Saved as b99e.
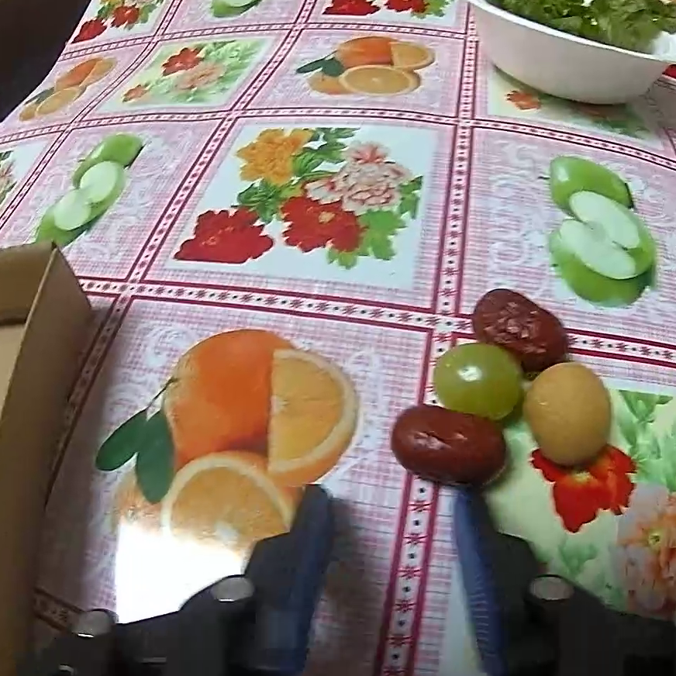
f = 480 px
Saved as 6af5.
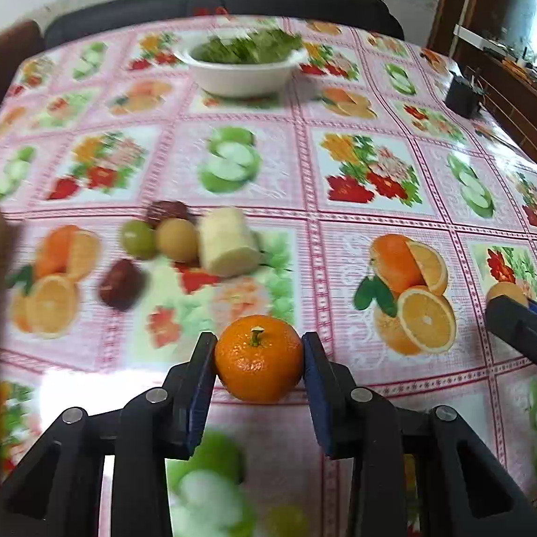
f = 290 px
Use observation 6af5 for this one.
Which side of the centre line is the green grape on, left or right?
left
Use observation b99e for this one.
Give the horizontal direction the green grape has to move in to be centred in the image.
left
